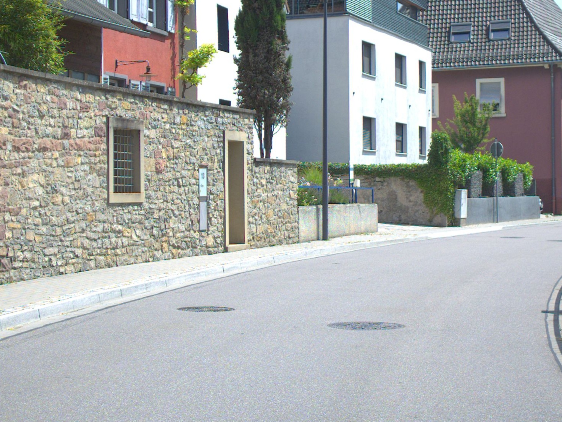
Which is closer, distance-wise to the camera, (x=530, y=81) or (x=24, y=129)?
(x=24, y=129)

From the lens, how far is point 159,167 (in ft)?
74.1

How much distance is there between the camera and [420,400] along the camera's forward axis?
964cm

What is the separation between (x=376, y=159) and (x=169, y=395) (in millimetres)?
40483

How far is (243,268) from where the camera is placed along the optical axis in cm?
2303

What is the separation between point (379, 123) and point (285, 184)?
72.9 feet

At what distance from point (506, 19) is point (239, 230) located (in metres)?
41.8

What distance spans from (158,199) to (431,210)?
2379cm

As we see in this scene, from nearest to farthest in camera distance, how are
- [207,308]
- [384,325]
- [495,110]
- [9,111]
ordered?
[384,325] < [207,308] < [9,111] < [495,110]

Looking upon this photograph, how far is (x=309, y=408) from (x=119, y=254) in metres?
12.2

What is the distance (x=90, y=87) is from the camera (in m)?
20.0

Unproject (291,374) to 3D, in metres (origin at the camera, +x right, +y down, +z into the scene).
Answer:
(0.09, 1.35, 10.86)

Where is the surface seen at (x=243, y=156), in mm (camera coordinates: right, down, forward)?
(-769, -1126, 27122)

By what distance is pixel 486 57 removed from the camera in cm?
6370

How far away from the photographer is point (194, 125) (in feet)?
78.9

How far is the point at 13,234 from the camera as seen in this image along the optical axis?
17.7m

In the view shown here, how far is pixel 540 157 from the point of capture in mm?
63052

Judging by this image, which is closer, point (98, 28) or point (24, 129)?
point (24, 129)

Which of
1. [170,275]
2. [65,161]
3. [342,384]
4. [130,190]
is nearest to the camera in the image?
[342,384]

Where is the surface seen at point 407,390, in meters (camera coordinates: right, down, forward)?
(0.98, 1.37, 10.13)

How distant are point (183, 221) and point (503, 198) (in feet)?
96.7

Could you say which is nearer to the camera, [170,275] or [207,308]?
[207,308]

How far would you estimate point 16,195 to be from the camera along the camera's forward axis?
57.9 feet
